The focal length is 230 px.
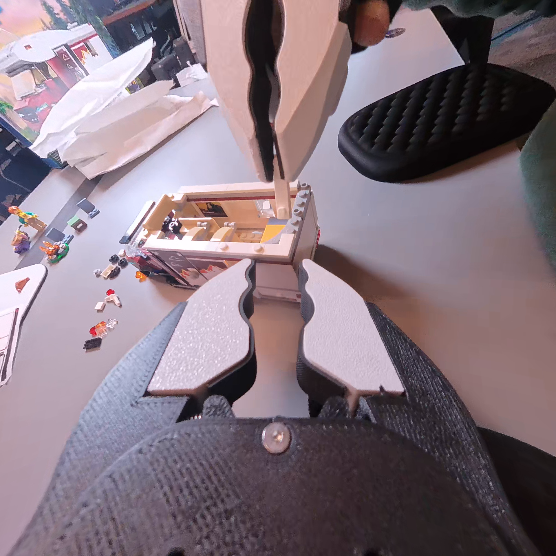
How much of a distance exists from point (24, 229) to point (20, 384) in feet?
1.012

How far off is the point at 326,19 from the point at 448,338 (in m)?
0.172

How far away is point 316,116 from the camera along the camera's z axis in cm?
9.8

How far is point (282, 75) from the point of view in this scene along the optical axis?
0.307 ft

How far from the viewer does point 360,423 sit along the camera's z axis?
0.052 metres

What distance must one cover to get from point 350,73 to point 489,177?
29.5 centimetres

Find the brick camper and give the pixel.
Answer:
(228, 237)

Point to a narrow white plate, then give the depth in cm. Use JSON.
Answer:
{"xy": [283, 197], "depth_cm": 12.5}

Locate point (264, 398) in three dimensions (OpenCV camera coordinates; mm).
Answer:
(-9, 83, 160)

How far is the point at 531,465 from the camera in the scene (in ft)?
0.333

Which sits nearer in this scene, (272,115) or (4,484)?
(272,115)

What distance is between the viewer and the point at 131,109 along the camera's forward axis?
1.333 ft

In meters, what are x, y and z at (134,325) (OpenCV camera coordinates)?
(-0.137, 0.046, 0.223)

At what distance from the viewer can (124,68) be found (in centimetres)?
37.1

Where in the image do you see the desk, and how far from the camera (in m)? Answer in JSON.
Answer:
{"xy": [421, 270], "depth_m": 0.176}

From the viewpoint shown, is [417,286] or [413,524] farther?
[417,286]

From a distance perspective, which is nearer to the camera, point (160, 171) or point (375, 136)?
point (375, 136)

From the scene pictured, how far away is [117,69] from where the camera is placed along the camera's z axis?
0.368 m

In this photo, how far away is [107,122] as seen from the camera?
0.390 m

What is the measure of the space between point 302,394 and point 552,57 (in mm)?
2469
